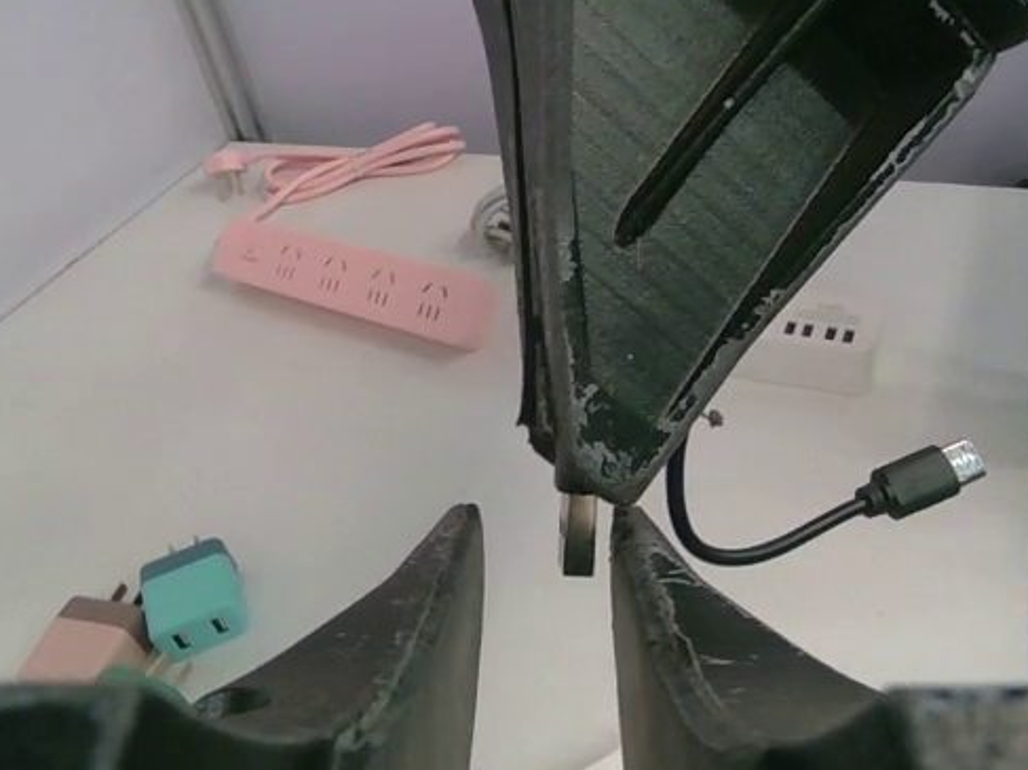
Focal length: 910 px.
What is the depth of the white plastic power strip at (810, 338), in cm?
51.9
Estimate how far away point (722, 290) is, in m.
0.13
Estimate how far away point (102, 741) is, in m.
0.03
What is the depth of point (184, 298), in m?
0.66
